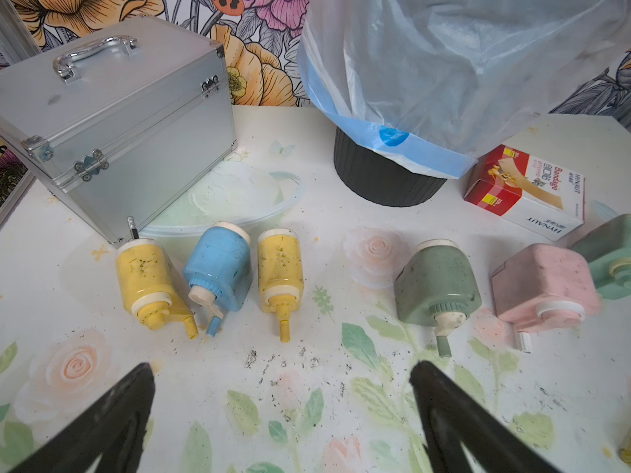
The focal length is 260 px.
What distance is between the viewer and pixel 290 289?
256 millimetres

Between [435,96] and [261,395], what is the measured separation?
0.330 m

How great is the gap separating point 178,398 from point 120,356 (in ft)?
0.267

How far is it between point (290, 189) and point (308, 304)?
0.184 m

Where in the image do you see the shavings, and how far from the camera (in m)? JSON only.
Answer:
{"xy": [278, 363], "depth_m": 0.294}

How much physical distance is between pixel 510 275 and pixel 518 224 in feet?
0.462

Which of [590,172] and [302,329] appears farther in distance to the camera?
[590,172]

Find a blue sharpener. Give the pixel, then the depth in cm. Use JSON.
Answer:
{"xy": [218, 266], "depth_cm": 25.5}

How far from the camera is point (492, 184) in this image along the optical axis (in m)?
0.420

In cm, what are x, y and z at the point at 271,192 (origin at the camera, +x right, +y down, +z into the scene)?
(-7.4, -6.7, 42.4)

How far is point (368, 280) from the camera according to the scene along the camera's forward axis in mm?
362

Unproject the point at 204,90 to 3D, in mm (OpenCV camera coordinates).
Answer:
(-153, -187, 343)

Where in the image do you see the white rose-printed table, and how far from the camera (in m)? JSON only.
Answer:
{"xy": [40, 295], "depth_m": 0.294}

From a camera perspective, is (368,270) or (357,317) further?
(368,270)

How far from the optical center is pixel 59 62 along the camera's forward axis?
0.854 ft

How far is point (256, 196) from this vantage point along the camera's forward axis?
415mm

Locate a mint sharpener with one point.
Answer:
[630,257]

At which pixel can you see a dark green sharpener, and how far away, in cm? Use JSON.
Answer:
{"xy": [436, 286], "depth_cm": 27.7}

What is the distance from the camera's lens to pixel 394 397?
11.52 inches

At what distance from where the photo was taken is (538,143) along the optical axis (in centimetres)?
56.4

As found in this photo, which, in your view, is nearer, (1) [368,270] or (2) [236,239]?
(2) [236,239]

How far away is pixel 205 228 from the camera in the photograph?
0.372m

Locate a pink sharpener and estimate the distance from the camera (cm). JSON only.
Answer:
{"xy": [543, 283], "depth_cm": 29.9}
